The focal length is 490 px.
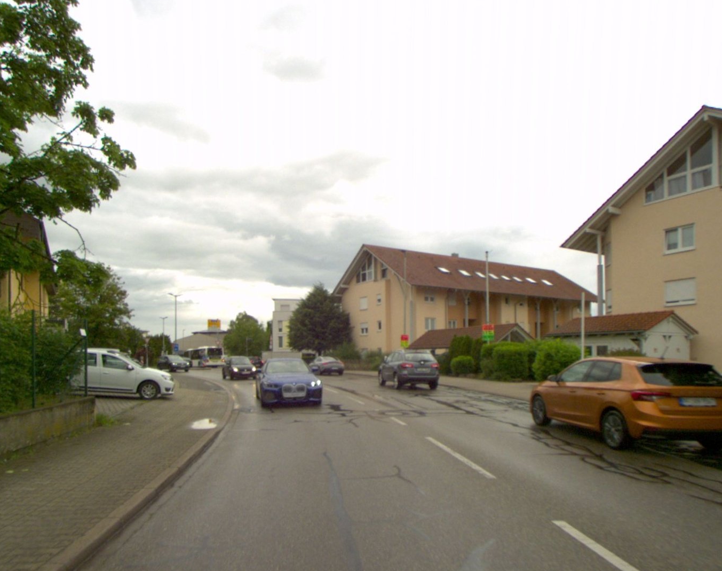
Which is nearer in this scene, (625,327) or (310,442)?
(310,442)

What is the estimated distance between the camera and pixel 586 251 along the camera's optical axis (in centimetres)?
3231

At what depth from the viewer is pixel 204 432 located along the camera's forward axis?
989 cm

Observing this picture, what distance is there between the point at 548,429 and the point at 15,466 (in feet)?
30.2

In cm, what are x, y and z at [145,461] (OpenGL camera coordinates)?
(-337, -273, -702)

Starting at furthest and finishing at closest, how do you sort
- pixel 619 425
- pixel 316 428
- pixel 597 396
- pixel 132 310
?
pixel 132 310 > pixel 316 428 > pixel 597 396 > pixel 619 425

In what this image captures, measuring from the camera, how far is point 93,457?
7.20 m

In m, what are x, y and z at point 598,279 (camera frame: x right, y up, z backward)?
(13.89, 0.15, -30.22)

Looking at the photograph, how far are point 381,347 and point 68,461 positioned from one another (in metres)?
43.6

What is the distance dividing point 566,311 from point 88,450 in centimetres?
6118

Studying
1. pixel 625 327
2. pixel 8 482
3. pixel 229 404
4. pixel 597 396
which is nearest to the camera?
pixel 8 482

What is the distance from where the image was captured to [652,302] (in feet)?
91.3

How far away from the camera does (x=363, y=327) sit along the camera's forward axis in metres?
52.9

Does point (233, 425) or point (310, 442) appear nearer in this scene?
point (310, 442)

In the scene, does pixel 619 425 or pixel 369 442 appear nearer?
pixel 619 425

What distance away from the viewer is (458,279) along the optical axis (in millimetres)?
51135

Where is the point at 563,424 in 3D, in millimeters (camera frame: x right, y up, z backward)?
(3720, -2605, -9007)

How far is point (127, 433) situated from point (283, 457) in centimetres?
399

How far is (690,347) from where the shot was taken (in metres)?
25.3

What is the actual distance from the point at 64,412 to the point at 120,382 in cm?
698

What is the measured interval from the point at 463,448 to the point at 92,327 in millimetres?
47136

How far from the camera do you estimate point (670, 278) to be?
27264 mm

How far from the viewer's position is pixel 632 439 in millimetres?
7196
